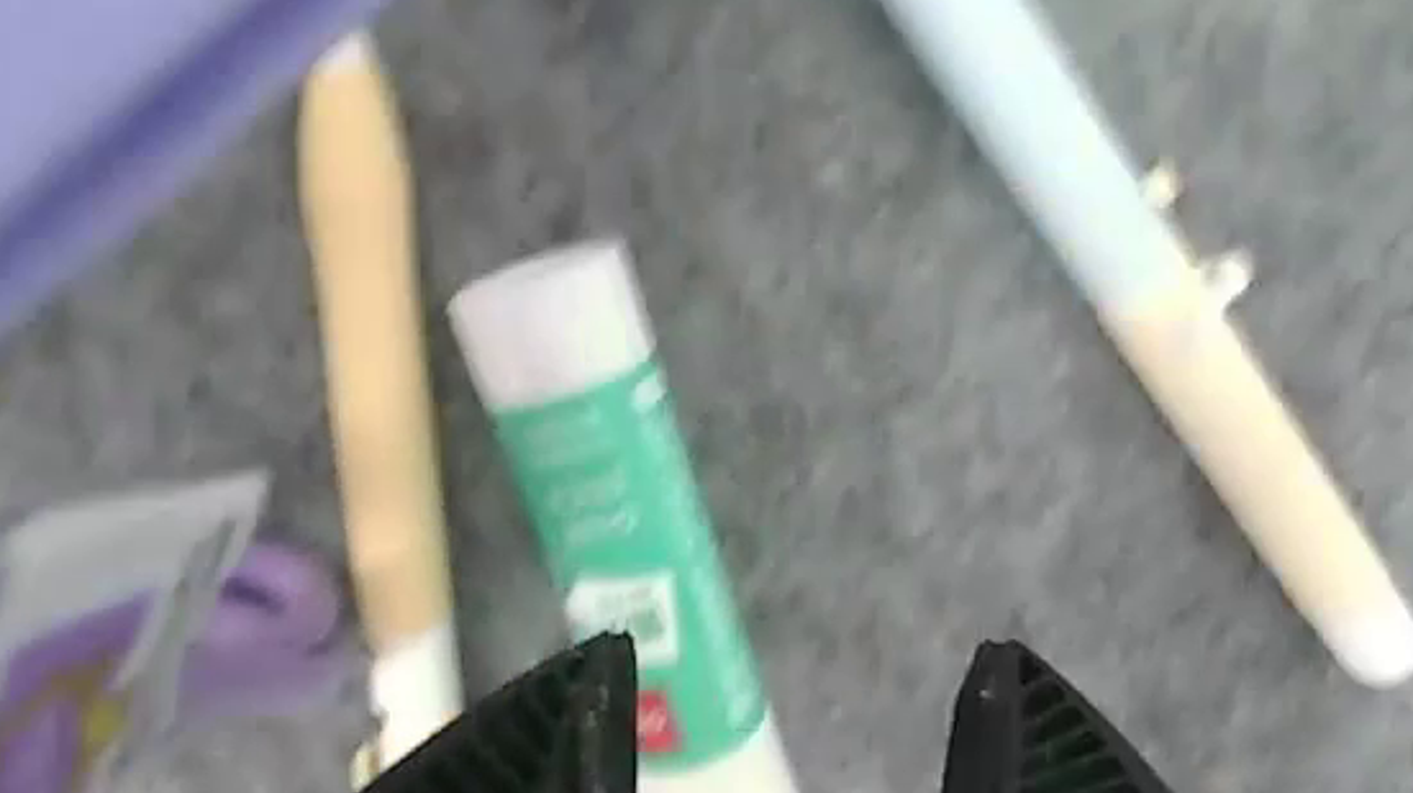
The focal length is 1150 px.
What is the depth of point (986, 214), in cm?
14.5
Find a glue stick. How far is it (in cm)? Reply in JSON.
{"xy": [616, 547], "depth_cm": 14.0}
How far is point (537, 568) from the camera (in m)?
0.15
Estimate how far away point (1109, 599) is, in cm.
16.4
